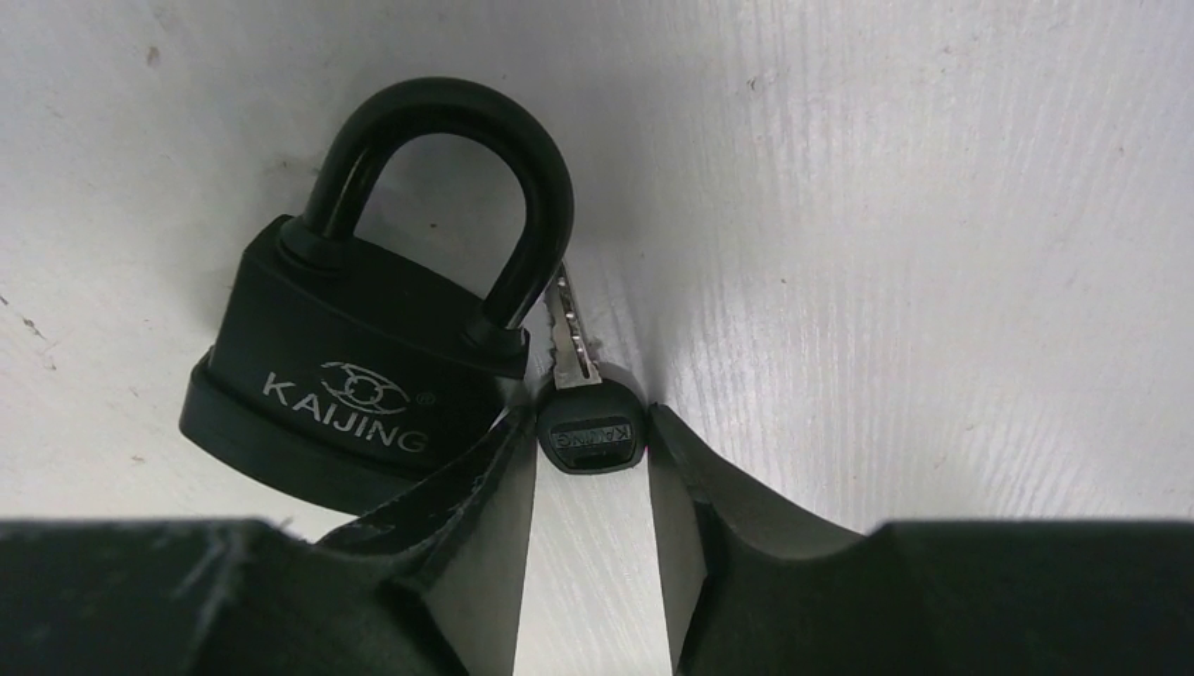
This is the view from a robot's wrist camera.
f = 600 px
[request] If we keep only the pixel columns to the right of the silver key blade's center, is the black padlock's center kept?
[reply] no
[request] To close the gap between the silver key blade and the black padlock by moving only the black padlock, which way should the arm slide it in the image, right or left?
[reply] right
